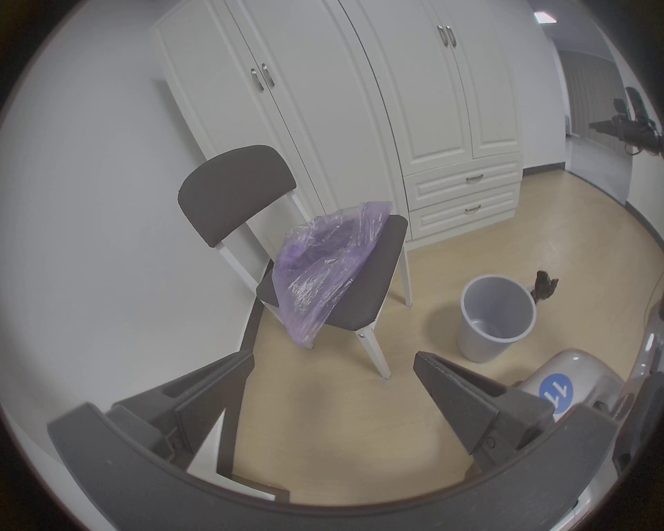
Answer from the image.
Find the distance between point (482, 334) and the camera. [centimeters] roughly 34.7 centimeters
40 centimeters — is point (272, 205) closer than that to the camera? no
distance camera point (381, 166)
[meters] roughly 0.710 meters
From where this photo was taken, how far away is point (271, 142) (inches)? roughly 24.9 inches
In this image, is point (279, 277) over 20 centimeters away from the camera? yes
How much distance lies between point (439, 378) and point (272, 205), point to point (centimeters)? roughly 88.8 centimeters
